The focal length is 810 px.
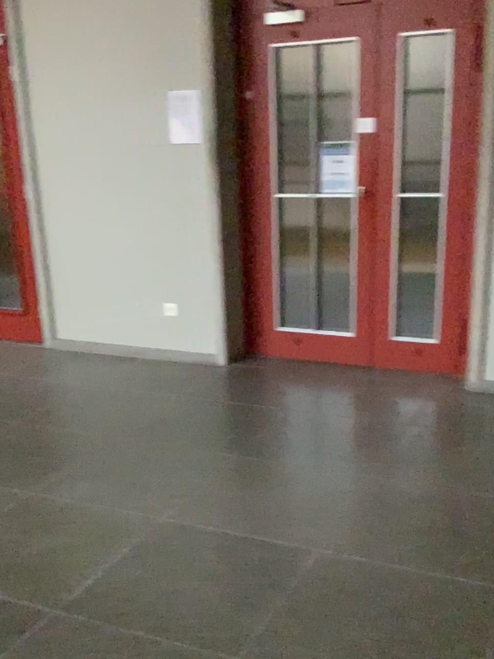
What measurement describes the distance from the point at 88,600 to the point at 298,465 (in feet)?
4.31

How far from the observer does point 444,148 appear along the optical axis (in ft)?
15.2

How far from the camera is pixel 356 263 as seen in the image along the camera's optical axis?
500 cm

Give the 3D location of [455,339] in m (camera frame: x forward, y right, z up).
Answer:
(4.83, 1.24, -0.06)

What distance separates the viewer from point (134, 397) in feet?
15.4

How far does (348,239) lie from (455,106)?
0.99 m

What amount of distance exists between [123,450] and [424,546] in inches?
63.5

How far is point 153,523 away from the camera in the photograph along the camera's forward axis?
3.20 metres

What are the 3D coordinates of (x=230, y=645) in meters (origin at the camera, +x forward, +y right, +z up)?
(2.42, -0.05, -0.96)

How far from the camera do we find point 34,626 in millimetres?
2538

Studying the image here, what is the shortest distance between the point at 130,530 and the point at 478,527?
1.35 meters

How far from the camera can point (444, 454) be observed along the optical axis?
3.78 metres

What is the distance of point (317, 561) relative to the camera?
2.88 metres

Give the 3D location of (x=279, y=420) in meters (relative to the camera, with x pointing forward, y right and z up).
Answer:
(4.28, 0.17, -0.48)

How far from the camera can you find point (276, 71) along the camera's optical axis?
16.4 feet

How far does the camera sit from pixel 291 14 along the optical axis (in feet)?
15.9
